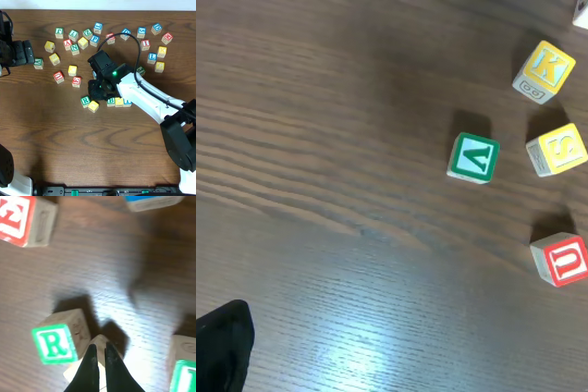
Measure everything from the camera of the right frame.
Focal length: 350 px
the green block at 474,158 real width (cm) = 3.3
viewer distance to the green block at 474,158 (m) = 0.257
